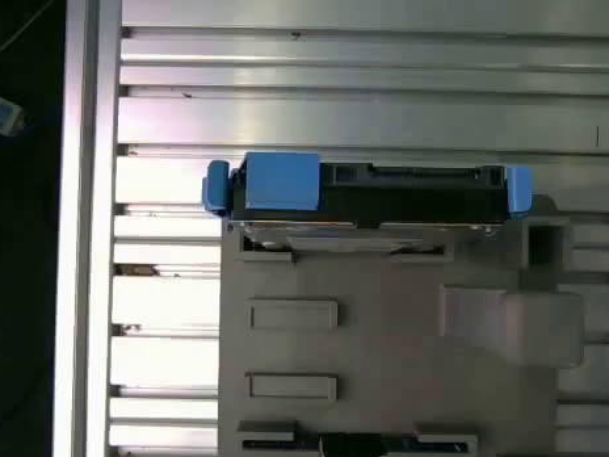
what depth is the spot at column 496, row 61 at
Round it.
35 cm.
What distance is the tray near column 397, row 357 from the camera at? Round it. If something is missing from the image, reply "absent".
33 cm.
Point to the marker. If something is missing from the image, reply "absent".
absent
